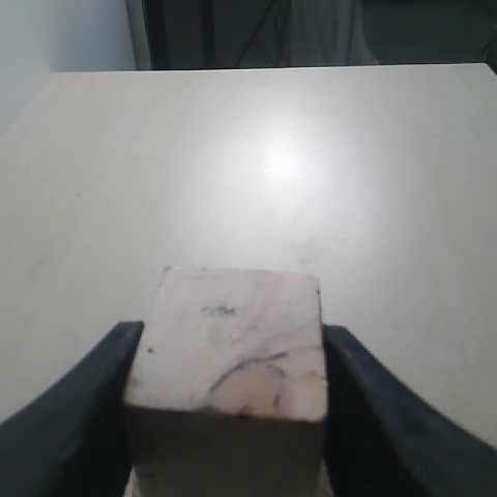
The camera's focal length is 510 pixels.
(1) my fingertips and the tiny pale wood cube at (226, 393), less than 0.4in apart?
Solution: No
